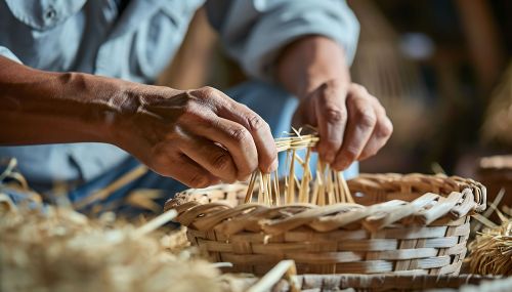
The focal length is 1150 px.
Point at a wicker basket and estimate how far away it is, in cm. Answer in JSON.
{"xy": [340, 230], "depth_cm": 106.7}
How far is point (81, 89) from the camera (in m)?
1.215
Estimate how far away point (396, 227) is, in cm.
107.6
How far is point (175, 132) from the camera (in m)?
1.167
